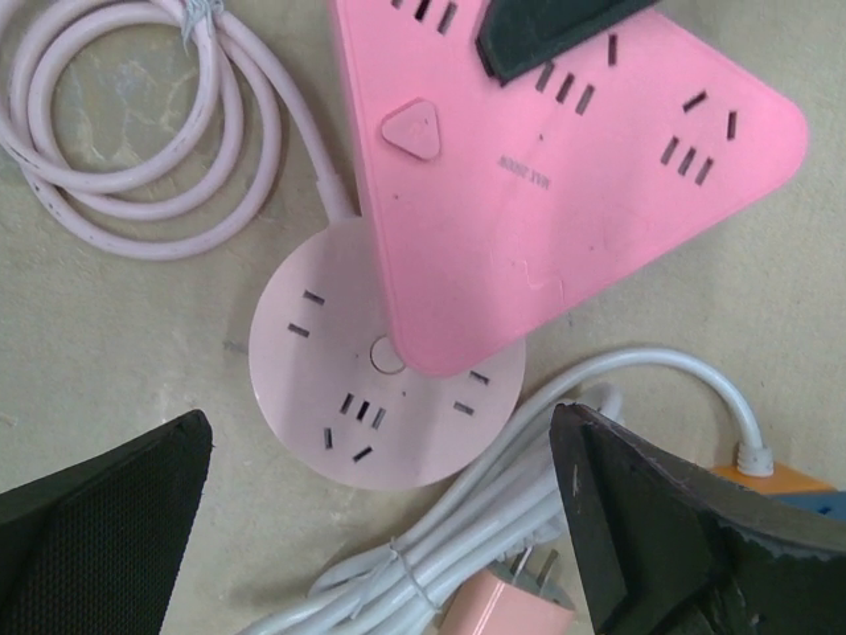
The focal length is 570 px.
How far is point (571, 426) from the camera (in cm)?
14.1
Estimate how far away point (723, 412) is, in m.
0.25
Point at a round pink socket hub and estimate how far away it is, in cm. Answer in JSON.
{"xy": [385, 426], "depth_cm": 20.6}
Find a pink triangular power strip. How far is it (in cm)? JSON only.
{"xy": [591, 162], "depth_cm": 15.2}
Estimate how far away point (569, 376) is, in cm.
23.5
